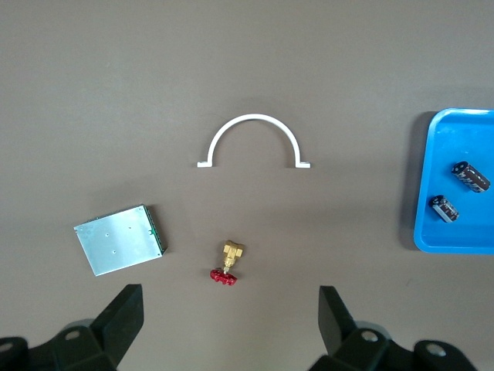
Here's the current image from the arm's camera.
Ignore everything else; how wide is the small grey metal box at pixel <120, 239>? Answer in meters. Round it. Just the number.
0.13
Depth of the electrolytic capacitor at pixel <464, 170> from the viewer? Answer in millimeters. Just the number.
531
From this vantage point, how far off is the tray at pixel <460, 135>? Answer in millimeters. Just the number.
549
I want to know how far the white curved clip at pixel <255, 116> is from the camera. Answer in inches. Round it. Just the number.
20
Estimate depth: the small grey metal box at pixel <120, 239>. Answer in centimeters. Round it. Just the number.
53
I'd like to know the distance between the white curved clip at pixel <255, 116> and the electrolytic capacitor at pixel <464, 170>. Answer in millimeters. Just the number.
386
